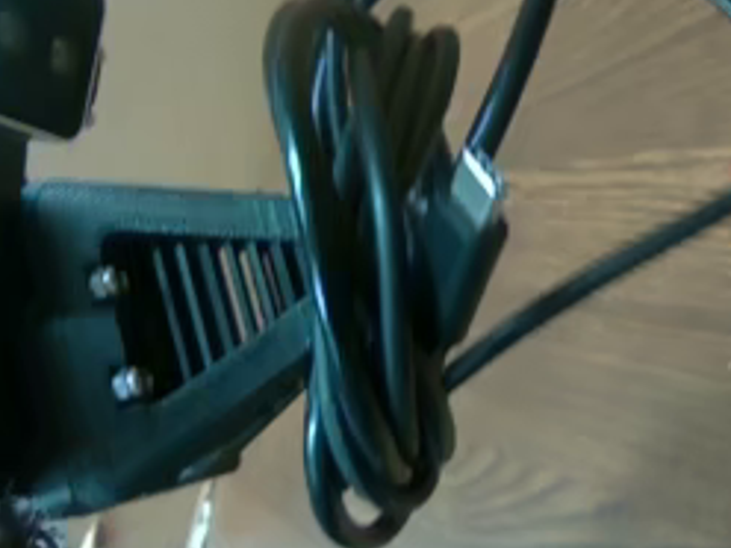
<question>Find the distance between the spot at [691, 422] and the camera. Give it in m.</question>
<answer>0.397 meters</answer>
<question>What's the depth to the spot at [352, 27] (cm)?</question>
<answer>15.2 centimeters</answer>
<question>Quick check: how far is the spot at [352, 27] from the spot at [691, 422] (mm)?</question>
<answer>301 millimeters</answer>
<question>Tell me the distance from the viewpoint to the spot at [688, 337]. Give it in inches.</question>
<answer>16.0 inches</answer>
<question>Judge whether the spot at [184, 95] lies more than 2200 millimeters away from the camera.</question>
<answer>no</answer>
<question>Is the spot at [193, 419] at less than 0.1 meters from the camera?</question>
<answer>no</answer>
